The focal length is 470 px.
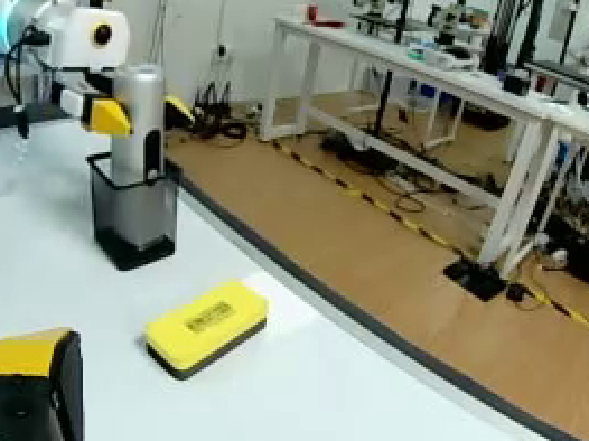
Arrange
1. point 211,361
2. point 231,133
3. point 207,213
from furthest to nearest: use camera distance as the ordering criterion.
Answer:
point 231,133
point 207,213
point 211,361

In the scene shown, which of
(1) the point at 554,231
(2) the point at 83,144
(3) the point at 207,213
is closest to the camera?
(3) the point at 207,213

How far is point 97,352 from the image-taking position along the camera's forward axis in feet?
1.194

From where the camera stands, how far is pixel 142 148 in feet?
1.347

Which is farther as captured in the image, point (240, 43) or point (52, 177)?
point (240, 43)

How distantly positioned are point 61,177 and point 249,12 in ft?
8.822

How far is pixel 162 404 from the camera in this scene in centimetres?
33.5

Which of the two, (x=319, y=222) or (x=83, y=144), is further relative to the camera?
(x=319, y=222)

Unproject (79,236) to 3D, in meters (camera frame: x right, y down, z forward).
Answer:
(-0.239, 0.025, 0.490)

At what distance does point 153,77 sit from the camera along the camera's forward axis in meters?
0.398

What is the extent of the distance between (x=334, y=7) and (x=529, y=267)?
2.517m

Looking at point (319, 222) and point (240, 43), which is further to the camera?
point (240, 43)

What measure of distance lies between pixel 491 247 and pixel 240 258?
5.400 ft

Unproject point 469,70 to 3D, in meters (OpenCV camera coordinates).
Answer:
(0.772, -0.652, 1.911)

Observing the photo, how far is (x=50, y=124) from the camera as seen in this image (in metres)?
0.715

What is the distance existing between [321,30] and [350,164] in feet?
2.639

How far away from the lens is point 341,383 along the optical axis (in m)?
0.379

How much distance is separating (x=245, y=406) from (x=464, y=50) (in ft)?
6.746

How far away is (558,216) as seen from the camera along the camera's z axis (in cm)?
236.8

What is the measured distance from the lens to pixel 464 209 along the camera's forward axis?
7.932ft

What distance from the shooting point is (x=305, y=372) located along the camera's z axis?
38.6cm

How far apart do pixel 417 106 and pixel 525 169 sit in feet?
7.648

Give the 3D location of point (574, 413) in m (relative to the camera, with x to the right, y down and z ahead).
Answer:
(0.868, 0.672, 1.252)
